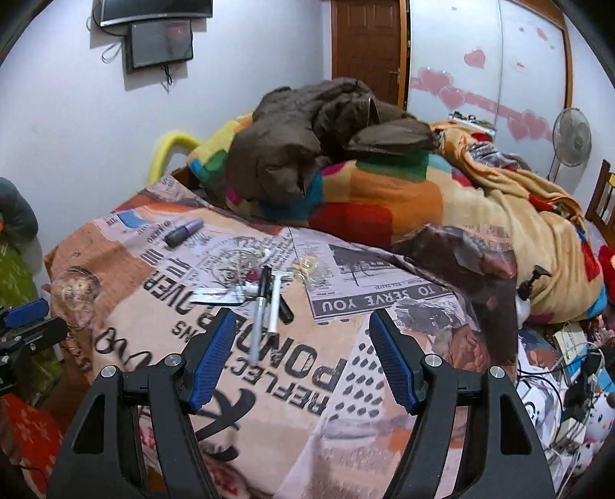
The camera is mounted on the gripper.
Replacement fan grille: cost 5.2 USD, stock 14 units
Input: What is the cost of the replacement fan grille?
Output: 5.2 USD
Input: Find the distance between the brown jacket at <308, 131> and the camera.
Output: Approximately 39.9 cm.
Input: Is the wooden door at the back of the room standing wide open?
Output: No, it's closed.
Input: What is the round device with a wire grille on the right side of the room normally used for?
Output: It is a fan, used to blow air and cool people down.
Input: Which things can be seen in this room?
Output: In view are a printed sheet with pen-like items and clear bands on it, a dark puffy jacket, colourful blankets, a fan, a wooden door, a cabinet with heart decorations, cables and black-and-blue gripper fingers.
